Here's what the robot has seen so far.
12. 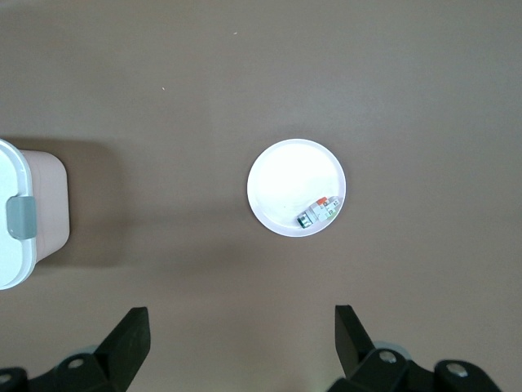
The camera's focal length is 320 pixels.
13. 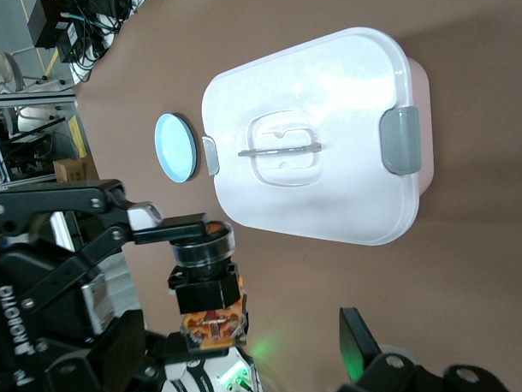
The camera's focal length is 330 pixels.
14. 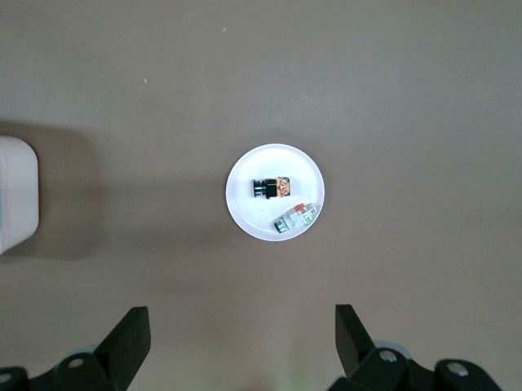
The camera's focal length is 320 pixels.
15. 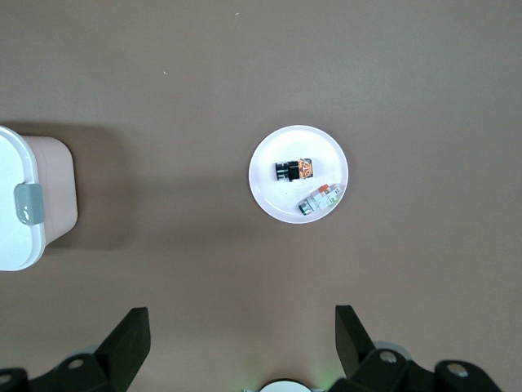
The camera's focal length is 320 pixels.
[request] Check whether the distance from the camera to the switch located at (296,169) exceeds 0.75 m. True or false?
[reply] False
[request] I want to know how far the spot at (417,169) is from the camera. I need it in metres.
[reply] 0.587
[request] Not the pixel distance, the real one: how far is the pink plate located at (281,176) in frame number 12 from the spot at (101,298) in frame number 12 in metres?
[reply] 0.446
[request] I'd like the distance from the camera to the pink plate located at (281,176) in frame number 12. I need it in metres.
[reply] 0.601
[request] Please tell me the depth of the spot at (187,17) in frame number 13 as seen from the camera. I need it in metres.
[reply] 0.732
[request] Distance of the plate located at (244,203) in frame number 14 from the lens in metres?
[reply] 0.604
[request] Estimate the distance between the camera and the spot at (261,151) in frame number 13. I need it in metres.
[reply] 0.453
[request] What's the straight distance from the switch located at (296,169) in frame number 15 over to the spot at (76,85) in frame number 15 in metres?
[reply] 0.449
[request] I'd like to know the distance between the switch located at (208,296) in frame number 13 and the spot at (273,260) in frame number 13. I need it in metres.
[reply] 0.539
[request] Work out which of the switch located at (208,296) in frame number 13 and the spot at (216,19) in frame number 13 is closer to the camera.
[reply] switch located at (208,296) in frame number 13
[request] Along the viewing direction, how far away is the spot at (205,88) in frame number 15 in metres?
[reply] 0.584
